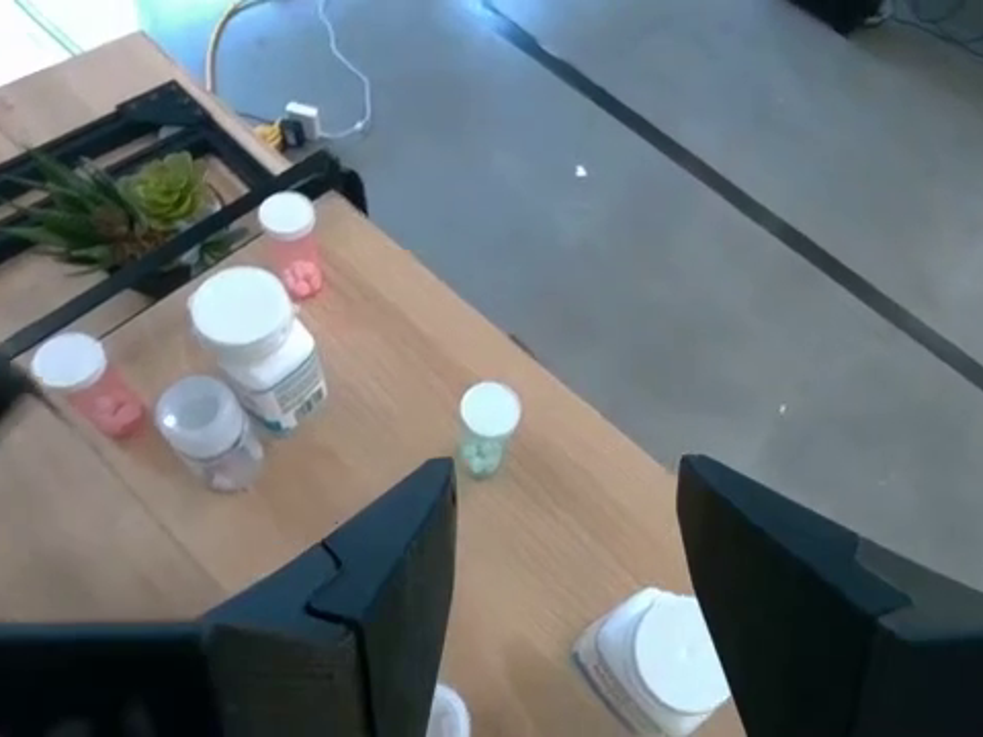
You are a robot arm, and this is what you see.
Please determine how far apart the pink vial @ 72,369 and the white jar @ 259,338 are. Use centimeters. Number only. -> 8.3
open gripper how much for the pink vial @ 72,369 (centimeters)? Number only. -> 2.5
